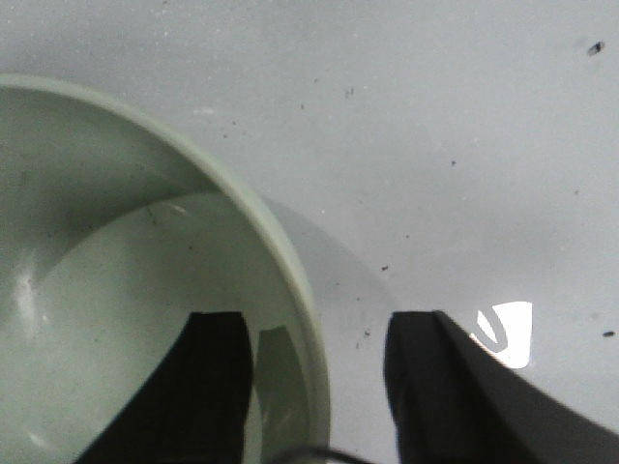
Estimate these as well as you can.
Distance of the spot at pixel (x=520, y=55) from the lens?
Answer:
5.4 inches
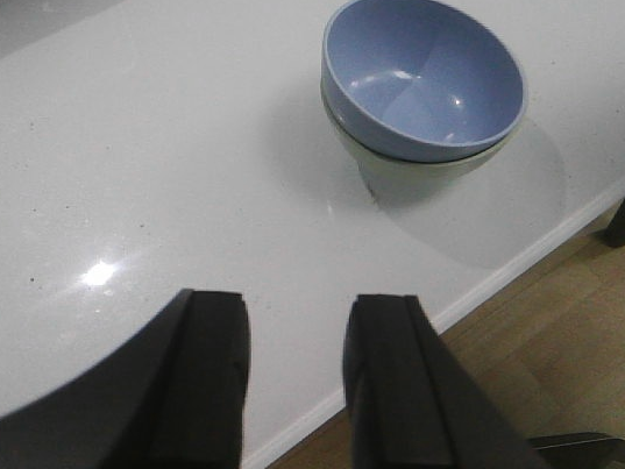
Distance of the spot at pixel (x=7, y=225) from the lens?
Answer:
15.6 inches
